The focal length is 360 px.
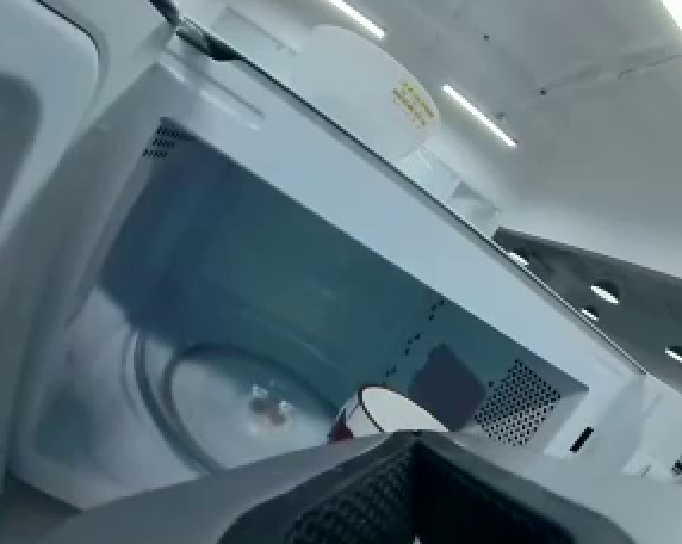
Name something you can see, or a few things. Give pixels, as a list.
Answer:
- glass turntable [230,402]

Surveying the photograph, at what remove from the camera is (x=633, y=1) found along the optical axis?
189.5 centimetres

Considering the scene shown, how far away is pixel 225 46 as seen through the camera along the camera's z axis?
0.372 ft

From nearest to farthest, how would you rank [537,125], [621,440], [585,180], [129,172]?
[129,172], [621,440], [585,180], [537,125]

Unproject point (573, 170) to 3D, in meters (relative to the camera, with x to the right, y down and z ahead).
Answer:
(3.179, -1.426, 4.208)

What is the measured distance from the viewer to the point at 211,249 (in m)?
0.372

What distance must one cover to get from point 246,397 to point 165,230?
169 millimetres

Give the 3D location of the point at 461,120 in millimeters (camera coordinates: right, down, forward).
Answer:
(1732, -2275, 4882)

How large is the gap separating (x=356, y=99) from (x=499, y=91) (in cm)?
542.7

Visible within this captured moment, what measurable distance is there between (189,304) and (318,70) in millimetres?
270

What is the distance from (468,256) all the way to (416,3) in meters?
5.280

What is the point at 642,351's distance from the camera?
14.750 ft

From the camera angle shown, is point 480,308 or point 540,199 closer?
point 480,308

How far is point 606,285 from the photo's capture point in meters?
4.466

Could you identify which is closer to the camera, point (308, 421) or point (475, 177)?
point (308, 421)

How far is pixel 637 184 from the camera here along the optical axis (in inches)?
124.73

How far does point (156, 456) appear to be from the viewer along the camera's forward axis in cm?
20.1

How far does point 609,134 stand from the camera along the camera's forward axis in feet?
11.736
